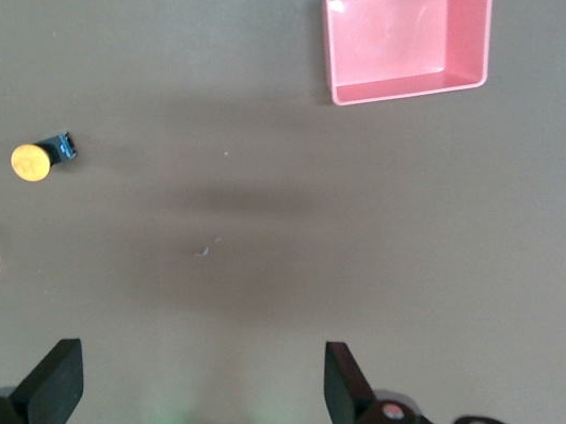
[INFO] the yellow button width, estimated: 4 cm
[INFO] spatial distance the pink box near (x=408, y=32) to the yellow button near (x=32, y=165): 42 cm
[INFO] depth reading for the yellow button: 42 cm
